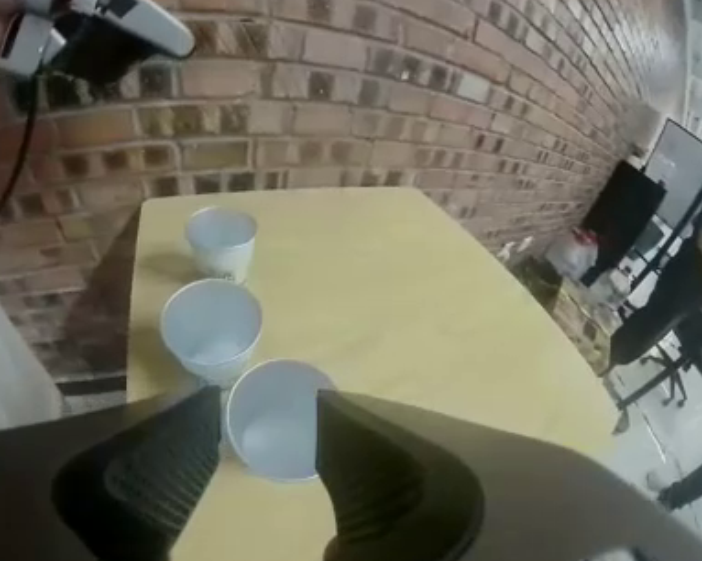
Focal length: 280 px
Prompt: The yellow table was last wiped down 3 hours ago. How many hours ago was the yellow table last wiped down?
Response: 3 hours ago

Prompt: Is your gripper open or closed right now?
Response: It is open.

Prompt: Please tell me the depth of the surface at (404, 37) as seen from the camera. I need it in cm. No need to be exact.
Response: 40cm.

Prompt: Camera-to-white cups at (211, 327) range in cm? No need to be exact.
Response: 23cm.

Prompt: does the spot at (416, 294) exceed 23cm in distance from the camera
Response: Yes.

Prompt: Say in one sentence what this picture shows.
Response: A gripper with dark fingers reaches over a pale yellow table holding white cups, next to a brick wall.

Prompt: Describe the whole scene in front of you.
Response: Three white cups stand in a row on the left side of a pale yellow table, with the nearest one between my dark gripper fingers. A brick wall runs behind the table. On the right, the room continues with a light floor, dark furniture and part of a person in dark clothing.

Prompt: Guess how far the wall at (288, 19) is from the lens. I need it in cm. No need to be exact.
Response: 29cm.

